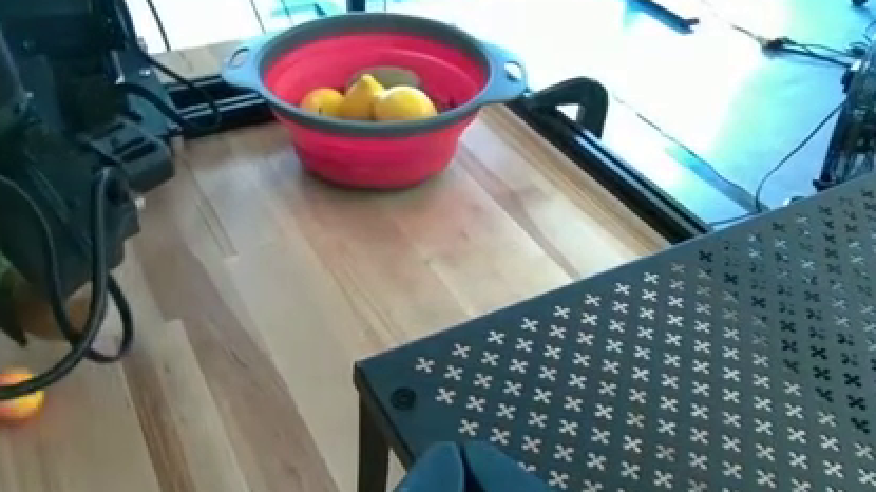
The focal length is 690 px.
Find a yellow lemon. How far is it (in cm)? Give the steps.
Location: (402, 104)
Edge pixels: (373, 105), (430, 100)
Size in the image = √((430 − 373)² + (105 − 100)²) = 57 px
Real size ≈ 4.5 cm
Depth = focal length × real size ÷ size in the image = 690 × 4.5 ÷ 57 = 54.5 cm
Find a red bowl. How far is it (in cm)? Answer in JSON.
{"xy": [370, 155], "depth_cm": 52.5}
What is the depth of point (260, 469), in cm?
38.7
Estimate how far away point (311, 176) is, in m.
0.59
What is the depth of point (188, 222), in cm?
54.3
